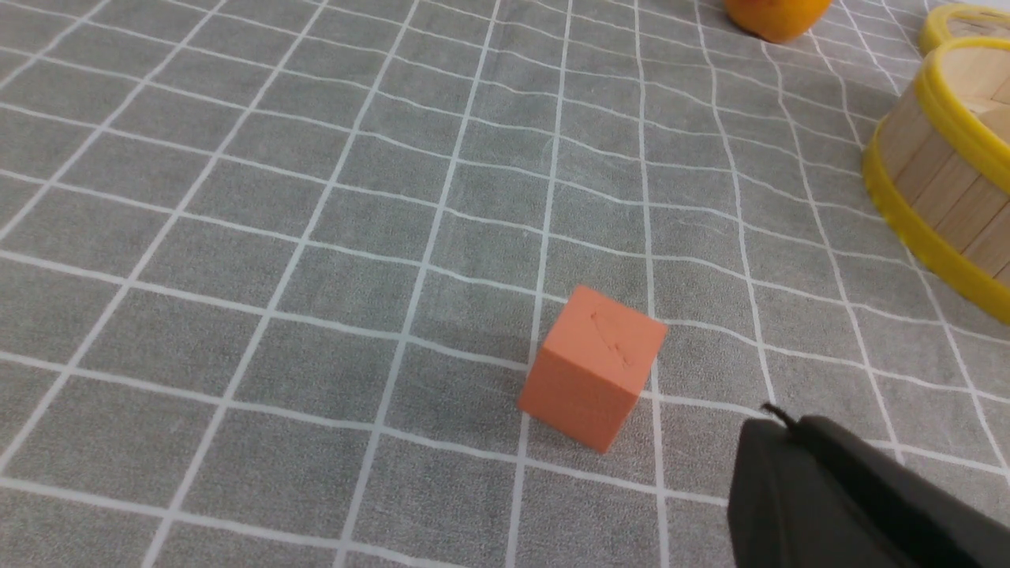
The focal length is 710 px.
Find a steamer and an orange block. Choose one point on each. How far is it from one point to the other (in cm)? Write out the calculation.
Steamer: pixel (940, 166), depth ≈ 35.9 cm
Orange block: pixel (595, 368), depth ≈ 22.5 cm
Difference in the image plane ≈ 20.8 cm
Depth difference = 35.9 − 22.5 = 13.4 cm
Distance = √(difference in the image plane² + depth difference²) = √(20.8² + 13.4²) = 24.7 cm
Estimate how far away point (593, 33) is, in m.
0.468
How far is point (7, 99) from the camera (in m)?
0.297
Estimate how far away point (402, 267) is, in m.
0.284
